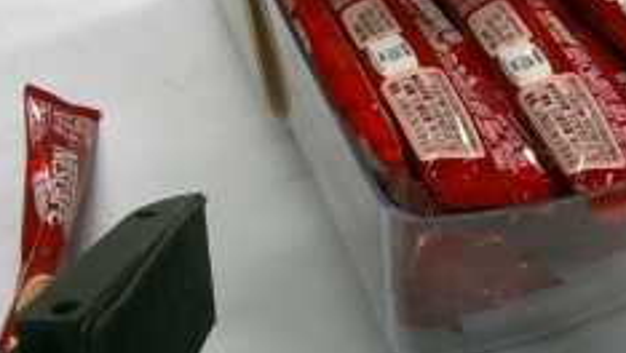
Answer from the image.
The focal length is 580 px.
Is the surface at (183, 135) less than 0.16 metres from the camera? No
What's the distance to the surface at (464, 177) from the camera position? The camera is 0.109 metres from the surface at (464, 177).
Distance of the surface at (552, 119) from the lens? Somewhere near 0.119 metres.
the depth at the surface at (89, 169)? The depth is 0.209 metres.
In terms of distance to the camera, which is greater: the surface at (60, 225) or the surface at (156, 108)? The surface at (156, 108), I'd say.
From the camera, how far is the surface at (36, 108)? Its depth is about 0.213 metres.
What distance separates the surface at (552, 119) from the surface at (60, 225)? Around 0.135 metres.
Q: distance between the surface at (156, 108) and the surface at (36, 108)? Roughly 0.041 metres in a straight line.
